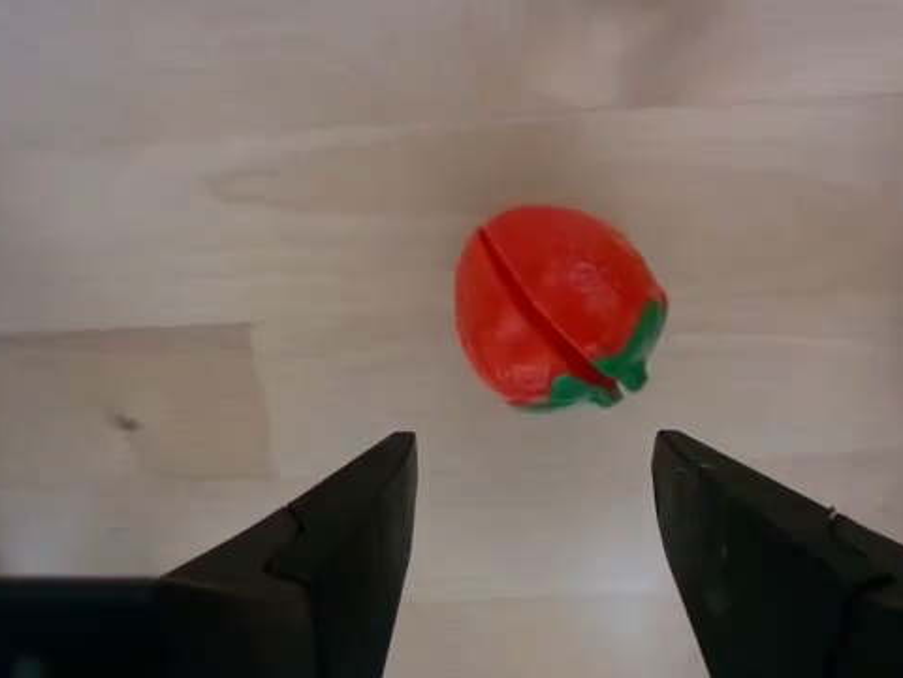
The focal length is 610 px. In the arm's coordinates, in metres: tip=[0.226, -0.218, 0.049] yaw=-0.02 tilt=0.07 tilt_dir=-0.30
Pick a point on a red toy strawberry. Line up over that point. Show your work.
Red toy strawberry: pixel (555, 309)
Spot straight below the gripper: (512, 414)
Offset right in the image ≈ 0.008 m
Offset up in the image ≈ 0.022 m
Image right, in the arm's axes = (cos(yaw), sin(yaw)) = (cos(-0.02), sin(-0.02)) = (1.000, -0.020)
Image up, in the arm's axes = (-sin(yaw), cos(yaw)) = (0.020, 1.000)
Move = offset right × image right + offset up × image up = 0.008 × (1.000, -0.020) + 0.022 × (0.020, 1.000) = (0.008, 0.022) m
Goal = tip + move = (0.226, -0.218) + (0.008, 0.022) = (0.234, -0.196) m
Length of the move = √(0.008² + 0.022²) = 0.023 m
Lined up already (within 0.02 m)? 0.023 ≥ 0.02, so no
